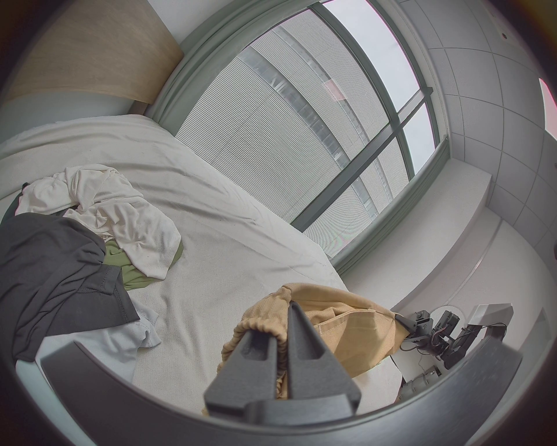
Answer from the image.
Determine the additional camera distance of pixel <254, 191> over pixel <252, 259>.
1: 0.36 m
2: 0.76 m
2
Determine the additional camera distance of pixel <313, 161> over pixel <300, 120>.
1: 0.22 m
2: 0.16 m
1
Distance of pixel <307, 234> relative to pixel <254, 191>?
1: 0.16 m
2: 0.08 m
3: 0.71 m
4: 0.34 m
3
If I drew a straight line from pixel <300, 120> to pixel <392, 116>, how long would it be?
1: 1.10 m
2: 1.77 m
1
Compute the depth of pixel <307, 234> in camera coordinates.
1: 1.57 m
2: 7.32 m
3: 15.78 m
4: 3.39 m
1
